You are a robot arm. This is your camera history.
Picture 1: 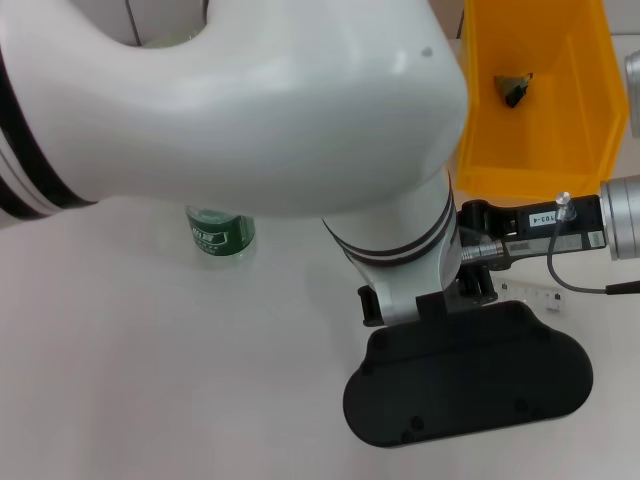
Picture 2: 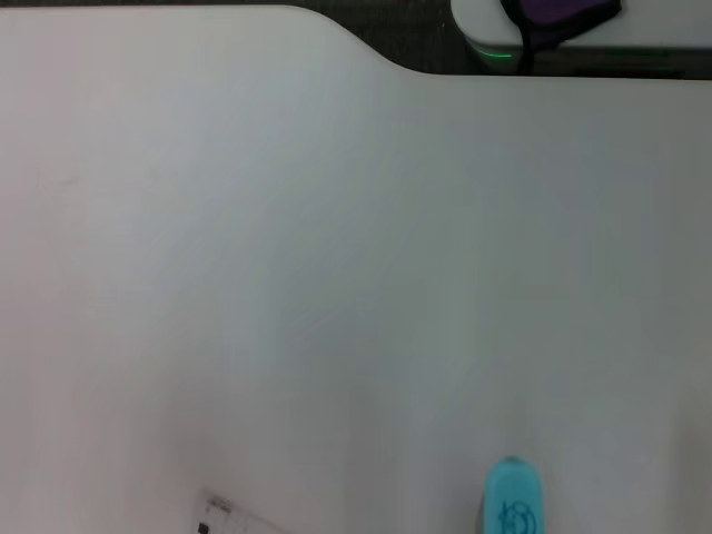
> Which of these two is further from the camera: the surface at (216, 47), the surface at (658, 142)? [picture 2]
The surface at (216, 47)
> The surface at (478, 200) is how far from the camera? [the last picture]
25.6 centimetres
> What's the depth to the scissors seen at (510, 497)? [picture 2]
25.8 centimetres
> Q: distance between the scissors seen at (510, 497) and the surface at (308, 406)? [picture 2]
8.9 centimetres
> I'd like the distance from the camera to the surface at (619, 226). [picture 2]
24.3 centimetres
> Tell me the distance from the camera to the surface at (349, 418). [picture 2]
28.5 centimetres
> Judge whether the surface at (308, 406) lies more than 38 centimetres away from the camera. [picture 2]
Nope
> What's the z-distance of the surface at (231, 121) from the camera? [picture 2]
28.0 centimetres
